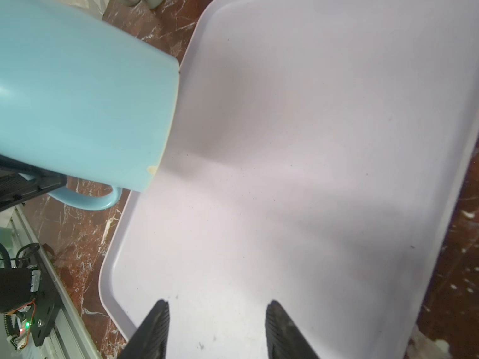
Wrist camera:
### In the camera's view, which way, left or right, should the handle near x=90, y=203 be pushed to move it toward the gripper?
right

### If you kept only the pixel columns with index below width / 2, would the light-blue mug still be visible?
yes

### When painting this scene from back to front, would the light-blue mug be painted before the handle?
no

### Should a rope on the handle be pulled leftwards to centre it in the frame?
no

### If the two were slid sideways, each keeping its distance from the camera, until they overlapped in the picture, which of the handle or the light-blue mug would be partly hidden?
the handle

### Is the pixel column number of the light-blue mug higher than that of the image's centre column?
no

